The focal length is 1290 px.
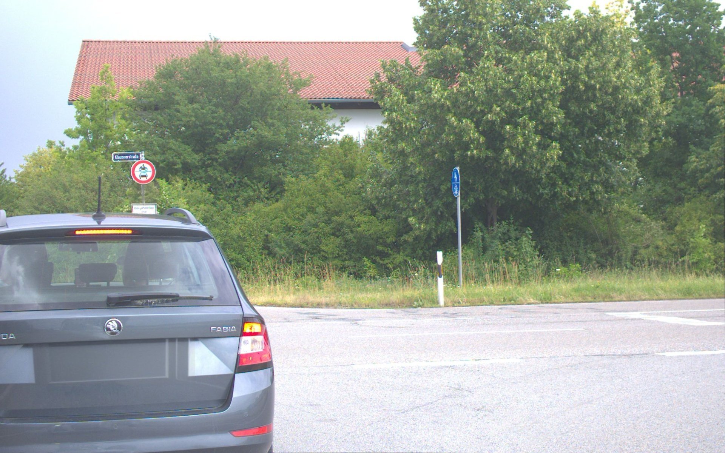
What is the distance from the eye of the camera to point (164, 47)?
58.4 m

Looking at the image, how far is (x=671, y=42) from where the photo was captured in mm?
40220

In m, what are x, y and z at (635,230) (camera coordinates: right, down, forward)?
(7.75, 0.24, 36.38)

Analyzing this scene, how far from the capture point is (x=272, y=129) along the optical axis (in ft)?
123

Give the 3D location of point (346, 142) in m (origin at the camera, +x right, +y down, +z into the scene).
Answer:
(-0.43, -2.48, 40.96)

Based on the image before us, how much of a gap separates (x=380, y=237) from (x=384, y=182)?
2.02 meters

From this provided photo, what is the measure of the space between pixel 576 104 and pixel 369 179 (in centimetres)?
664

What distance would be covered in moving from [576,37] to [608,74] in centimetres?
132

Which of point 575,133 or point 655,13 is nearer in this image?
point 575,133

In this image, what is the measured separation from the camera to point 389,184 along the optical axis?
33.0 metres

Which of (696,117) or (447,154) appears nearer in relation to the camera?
(447,154)

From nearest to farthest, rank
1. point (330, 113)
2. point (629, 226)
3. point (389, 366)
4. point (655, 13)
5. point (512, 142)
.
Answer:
point (389, 366), point (512, 142), point (629, 226), point (330, 113), point (655, 13)

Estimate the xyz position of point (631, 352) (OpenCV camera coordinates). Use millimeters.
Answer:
(2781, 1329, 13274)

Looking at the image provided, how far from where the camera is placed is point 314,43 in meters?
61.0

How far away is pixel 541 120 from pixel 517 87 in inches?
39.9

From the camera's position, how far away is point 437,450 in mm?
8079

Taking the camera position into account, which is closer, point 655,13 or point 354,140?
point 354,140

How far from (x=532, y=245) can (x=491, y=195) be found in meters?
1.61

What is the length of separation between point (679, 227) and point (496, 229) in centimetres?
879

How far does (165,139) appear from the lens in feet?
124

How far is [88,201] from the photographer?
119ft

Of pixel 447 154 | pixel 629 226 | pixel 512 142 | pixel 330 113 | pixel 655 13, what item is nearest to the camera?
pixel 447 154

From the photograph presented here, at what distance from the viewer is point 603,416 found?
9.18 meters
